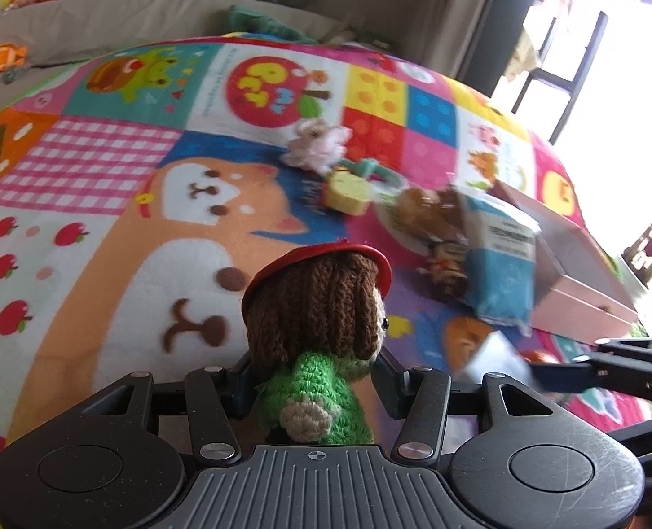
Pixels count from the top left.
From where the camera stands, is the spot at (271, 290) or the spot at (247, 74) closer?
The spot at (271, 290).
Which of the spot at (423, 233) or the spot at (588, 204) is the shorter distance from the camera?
The spot at (423, 233).
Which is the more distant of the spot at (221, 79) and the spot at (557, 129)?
The spot at (557, 129).
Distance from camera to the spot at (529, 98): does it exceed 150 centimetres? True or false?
True.
